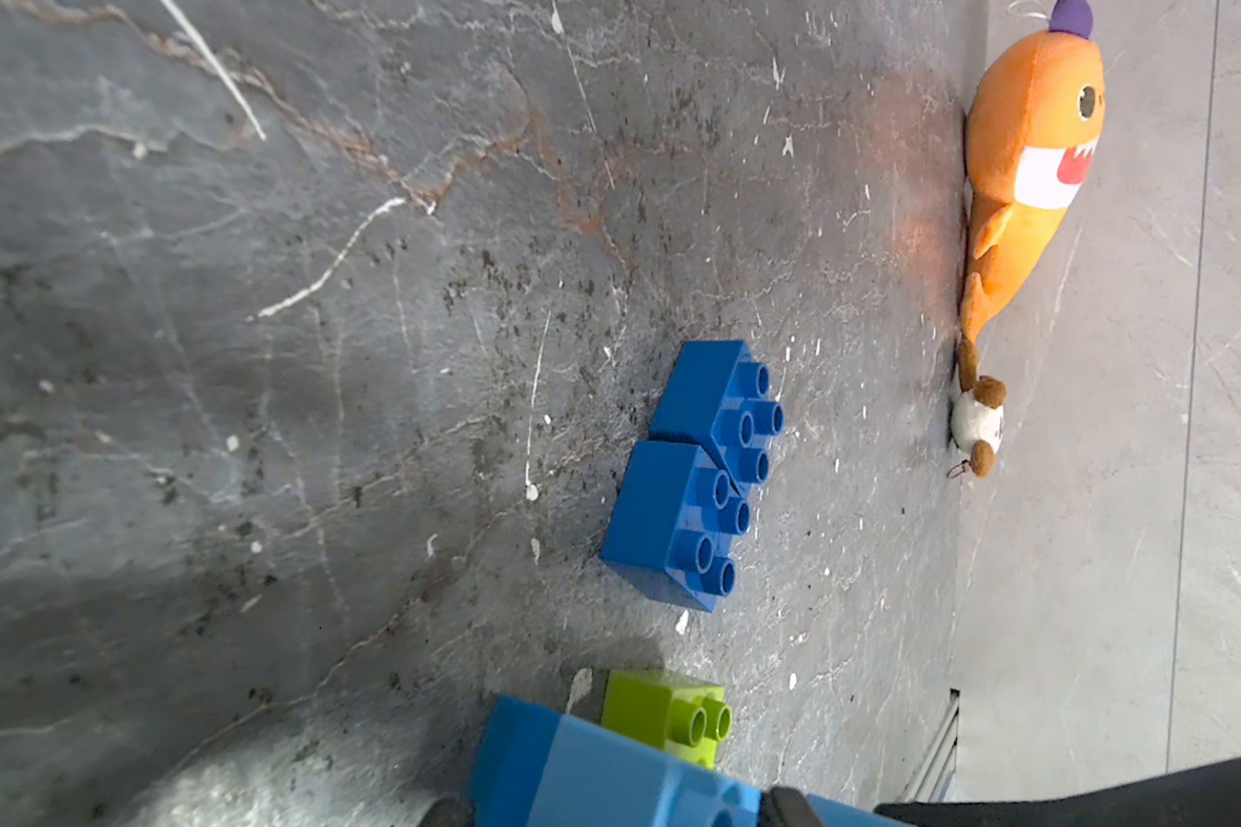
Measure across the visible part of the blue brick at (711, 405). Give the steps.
True size ~ 3.4 cm
Opposite edges: (666, 386), (778, 433)
Size in the image = sqrt((778 - 666)**2 + (433 - 386)**2) = 121 px
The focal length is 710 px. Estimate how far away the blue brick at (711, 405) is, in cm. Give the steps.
Distance from the camera = focal length * true size / size in the image = 710 * 3.4 / 121 = 20.0 cm
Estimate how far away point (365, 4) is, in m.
0.112
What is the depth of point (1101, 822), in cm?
12.4
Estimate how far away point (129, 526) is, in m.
0.088
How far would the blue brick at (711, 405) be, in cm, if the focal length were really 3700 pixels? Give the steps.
Distance from the camera = focal length * true size / size in the image = 3700 * 3.4 / 121 = 104.0 cm
